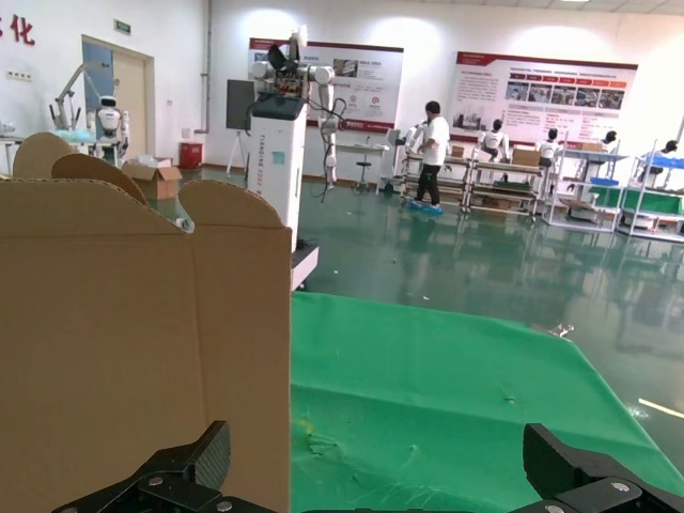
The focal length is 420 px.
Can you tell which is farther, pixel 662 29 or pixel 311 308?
pixel 662 29

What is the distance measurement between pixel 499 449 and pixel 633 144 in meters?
6.754

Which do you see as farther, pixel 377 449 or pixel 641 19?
pixel 641 19

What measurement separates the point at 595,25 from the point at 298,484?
6993 mm

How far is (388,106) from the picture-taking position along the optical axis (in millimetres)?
6192

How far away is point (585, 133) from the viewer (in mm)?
5809

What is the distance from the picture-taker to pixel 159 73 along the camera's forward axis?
6121 millimetres

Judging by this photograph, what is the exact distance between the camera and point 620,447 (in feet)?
1.568

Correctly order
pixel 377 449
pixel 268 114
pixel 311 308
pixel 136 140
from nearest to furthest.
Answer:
pixel 377 449 → pixel 311 308 → pixel 268 114 → pixel 136 140

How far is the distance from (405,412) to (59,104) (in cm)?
606.6

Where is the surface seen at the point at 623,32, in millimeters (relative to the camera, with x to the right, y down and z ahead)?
(3695, -2997, 5477)

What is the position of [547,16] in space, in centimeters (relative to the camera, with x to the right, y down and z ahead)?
(275.0, -327.8, 559.6)

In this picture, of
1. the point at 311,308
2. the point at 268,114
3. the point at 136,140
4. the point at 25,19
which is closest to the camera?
the point at 311,308

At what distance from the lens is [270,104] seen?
90.54 inches

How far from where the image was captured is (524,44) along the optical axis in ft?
18.751

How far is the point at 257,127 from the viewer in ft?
7.482

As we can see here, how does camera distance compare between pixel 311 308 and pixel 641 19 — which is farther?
pixel 641 19

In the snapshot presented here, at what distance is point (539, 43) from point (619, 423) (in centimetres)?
648.7

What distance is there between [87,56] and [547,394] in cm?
650.9

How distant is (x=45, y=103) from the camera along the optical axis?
4.899 m

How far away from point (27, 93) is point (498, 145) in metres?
5.835

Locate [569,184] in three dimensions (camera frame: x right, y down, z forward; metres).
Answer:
(3.016, -1.002, 5.580)

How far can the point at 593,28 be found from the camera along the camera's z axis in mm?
5527
